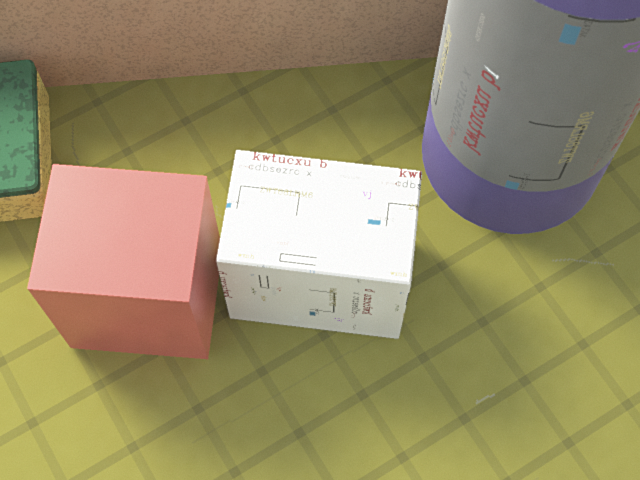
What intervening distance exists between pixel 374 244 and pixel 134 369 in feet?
0.370

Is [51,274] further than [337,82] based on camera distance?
No

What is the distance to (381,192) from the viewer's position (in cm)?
37.0

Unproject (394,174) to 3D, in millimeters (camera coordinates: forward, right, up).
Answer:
(373, 26, 23)

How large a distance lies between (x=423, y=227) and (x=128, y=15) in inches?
5.73

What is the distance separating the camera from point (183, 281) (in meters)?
0.352

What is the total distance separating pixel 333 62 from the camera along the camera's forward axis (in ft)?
1.512

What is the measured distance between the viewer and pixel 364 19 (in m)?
0.433

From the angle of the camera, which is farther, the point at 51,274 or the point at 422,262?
the point at 422,262

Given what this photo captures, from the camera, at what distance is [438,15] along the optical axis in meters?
0.435

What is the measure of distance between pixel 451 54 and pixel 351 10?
8.1cm

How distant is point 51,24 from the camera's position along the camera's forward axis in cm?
41.7

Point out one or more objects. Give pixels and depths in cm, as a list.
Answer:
- box (319,243): 36.2 cm

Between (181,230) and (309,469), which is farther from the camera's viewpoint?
(309,469)

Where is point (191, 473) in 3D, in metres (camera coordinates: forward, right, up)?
(0.393, -0.048, -0.087)

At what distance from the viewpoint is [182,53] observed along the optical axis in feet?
1.456

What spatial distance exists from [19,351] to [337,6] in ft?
0.609

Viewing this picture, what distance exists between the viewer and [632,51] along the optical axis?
0.310 meters
